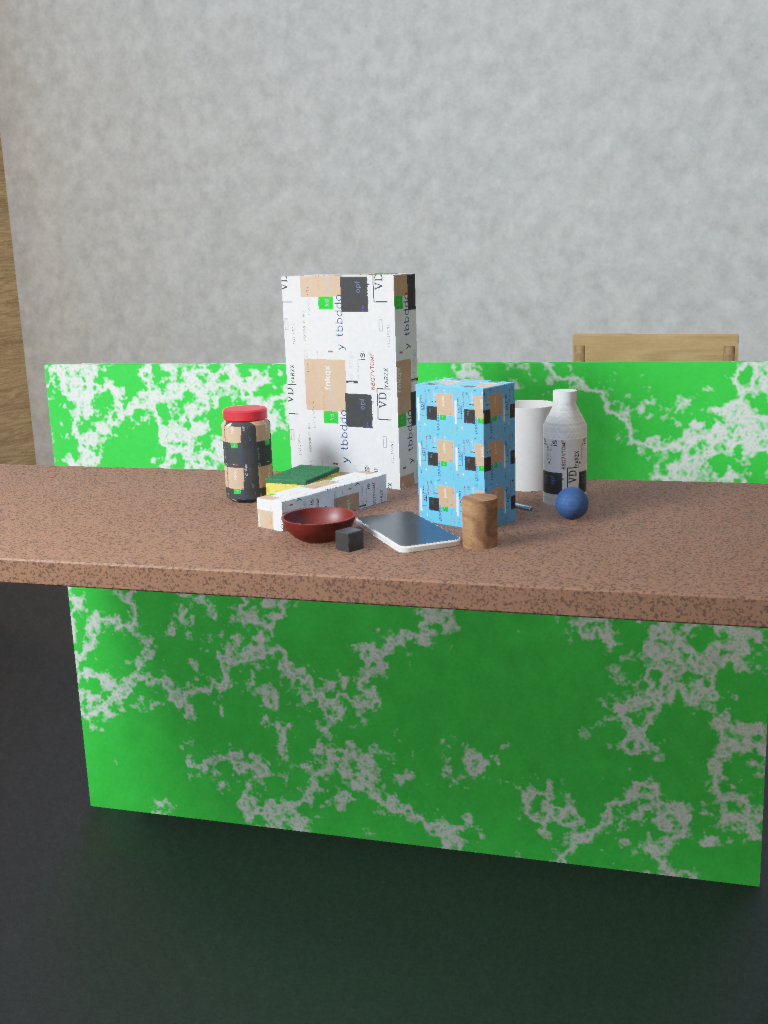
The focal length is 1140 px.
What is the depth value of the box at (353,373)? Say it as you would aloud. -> one hundred fifty-seven centimetres
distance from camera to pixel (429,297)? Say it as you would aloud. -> four hundred fifty-five centimetres
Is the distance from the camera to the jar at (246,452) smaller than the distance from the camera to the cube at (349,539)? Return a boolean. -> false
